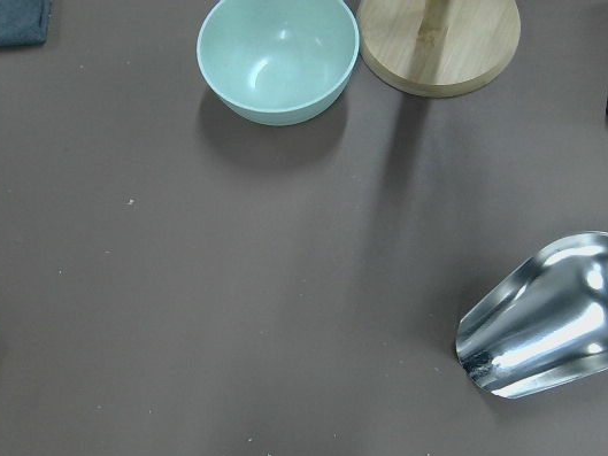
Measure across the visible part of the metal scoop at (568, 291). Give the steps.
Real span ~ 9.8 cm
Edge pixels: (551, 244), (597, 373)
Span in pixels = sqrt((597 - 551)**2 + (373 - 244)**2) = 137 px
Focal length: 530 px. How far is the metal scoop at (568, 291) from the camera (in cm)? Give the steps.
Depth = focal length * real span / span in pixels = 530 * 9.8 / 137 = 37.9 cm
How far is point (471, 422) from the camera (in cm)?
39.9
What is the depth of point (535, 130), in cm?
46.5
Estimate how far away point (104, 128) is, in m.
0.493
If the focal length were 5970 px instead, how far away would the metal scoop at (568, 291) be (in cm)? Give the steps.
Depth = focal length * real span / span in pixels = 5970 * 9.8 / 137 = 427.1 cm
